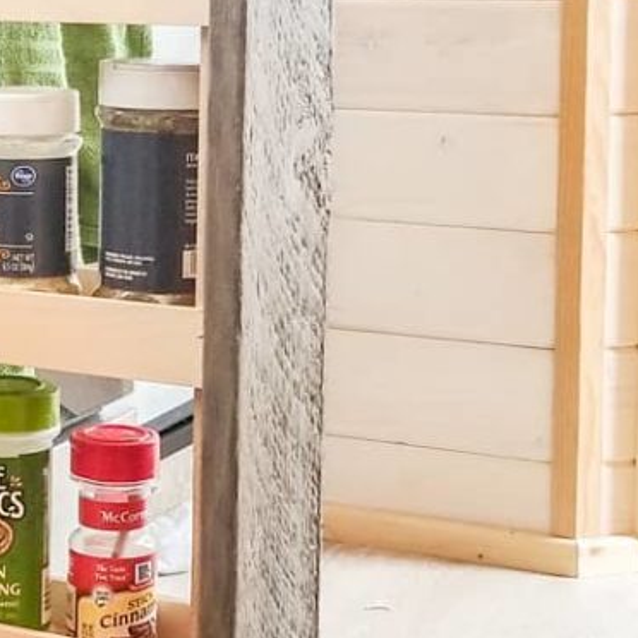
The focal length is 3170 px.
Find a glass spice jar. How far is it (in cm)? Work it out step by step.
Location: (150, 180)
Edge pixels: (146, 62), (151, 300)
Apparent span = √((151 - 146)² + (300 - 62)²) = 238 px
Real span ≈ 12.0 cm
Depth = focal length × real span / apparent span = 3170 × 12.0 / 238 = 159.8 cm
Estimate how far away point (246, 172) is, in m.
1.528
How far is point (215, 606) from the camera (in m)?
1.570
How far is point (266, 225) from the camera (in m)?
1.555
